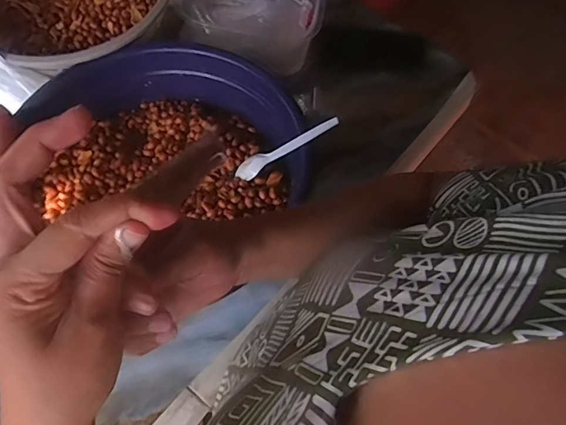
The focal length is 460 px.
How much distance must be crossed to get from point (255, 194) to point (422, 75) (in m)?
0.348

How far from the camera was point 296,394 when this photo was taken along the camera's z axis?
0.851 feet

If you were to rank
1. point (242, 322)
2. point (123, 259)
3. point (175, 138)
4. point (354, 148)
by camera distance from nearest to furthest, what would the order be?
point (123, 259) < point (242, 322) < point (175, 138) < point (354, 148)

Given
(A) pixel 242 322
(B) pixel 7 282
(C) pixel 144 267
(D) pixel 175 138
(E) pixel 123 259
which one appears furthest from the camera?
(D) pixel 175 138

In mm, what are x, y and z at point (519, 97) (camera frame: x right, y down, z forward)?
(737, -357, 1432)

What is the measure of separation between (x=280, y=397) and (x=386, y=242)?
0.121 m

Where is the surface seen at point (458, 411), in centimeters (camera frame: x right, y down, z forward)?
(7.5, 8.5, 19.7)

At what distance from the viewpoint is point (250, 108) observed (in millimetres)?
590

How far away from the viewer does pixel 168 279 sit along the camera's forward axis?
0.260 metres

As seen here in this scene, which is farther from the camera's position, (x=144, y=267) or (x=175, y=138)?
(x=175, y=138)

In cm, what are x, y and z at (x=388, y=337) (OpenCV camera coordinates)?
(5.6, 6.7, 24.6)

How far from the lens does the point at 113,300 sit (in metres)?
0.214

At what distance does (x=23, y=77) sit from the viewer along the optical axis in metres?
0.556

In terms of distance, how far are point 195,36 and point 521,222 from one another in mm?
542

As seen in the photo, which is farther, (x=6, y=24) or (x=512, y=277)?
(x=6, y=24)

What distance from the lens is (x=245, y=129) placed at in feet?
1.955

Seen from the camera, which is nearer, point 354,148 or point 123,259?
point 123,259

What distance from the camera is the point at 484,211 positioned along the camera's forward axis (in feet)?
1.019

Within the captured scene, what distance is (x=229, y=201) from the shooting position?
0.519m

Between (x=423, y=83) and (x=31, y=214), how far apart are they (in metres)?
0.608

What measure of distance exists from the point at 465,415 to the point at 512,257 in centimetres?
8.4

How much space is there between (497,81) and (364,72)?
1.004 metres

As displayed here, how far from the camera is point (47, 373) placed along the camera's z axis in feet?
0.643
